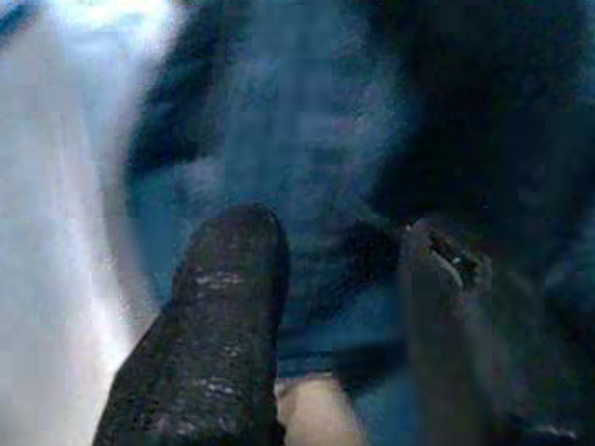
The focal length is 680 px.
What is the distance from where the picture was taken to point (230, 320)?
7.0 centimetres

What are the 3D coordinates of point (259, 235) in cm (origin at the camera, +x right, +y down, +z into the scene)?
(-0.5, 0.2, 8.6)

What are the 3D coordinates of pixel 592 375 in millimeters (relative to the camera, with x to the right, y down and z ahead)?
(28, 14, 65)

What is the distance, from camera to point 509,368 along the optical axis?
0.214 ft

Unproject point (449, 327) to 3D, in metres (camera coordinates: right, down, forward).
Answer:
(0.016, 0.011, 0.072)

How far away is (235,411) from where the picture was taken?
0.061m

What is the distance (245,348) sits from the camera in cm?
6.8

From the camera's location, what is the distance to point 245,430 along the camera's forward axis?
0.060m

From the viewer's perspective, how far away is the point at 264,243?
0.278 ft

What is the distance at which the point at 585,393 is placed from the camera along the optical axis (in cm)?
6.3

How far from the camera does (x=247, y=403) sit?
0.063 meters

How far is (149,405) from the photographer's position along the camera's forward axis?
61 mm
